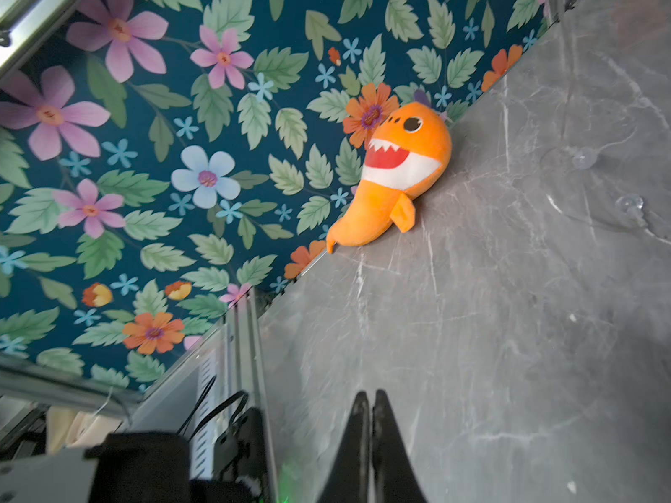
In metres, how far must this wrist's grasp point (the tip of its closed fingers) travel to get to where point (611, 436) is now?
0.185

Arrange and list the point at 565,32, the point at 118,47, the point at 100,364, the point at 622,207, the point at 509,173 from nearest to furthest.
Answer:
the point at 622,207
the point at 509,173
the point at 118,47
the point at 565,32
the point at 100,364

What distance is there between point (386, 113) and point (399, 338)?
1.156 feet

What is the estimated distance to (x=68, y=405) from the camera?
1.678 ft

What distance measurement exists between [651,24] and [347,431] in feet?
1.738

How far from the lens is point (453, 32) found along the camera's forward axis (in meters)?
0.436

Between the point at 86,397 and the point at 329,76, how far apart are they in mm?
634

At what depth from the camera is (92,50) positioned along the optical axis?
0.341 meters

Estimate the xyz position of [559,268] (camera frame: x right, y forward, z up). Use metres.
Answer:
(0.196, 0.228, -0.014)

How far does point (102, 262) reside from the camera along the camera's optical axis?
453 mm

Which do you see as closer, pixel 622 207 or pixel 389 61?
pixel 622 207

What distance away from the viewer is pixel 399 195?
34.5 centimetres

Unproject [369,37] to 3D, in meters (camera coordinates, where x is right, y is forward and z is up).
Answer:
(0.053, 0.410, 0.298)

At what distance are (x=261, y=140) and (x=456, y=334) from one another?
1.208ft

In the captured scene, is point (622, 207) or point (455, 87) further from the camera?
point (455, 87)

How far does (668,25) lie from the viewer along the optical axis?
28.1 centimetres

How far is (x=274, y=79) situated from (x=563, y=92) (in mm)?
384

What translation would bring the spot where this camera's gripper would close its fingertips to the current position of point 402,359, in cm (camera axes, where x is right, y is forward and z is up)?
(5.9, 18.3, -5.2)

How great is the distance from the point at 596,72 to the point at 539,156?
0.135m

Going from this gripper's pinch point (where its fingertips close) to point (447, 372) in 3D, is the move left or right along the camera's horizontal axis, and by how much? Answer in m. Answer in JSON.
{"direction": "right", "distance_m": 0.091}

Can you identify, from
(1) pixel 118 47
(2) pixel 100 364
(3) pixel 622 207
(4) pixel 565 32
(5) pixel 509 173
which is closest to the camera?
(3) pixel 622 207

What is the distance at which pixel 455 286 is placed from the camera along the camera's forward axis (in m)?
0.283

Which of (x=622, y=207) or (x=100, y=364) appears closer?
(x=622, y=207)

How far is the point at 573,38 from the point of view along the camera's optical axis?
1.198 ft

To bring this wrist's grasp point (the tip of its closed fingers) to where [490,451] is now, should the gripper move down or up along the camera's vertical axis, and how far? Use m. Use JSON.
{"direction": "down", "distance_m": 0.087}

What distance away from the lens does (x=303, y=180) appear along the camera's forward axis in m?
0.484

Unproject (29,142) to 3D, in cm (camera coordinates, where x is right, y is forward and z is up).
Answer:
(-35.5, 36.5, 11.9)
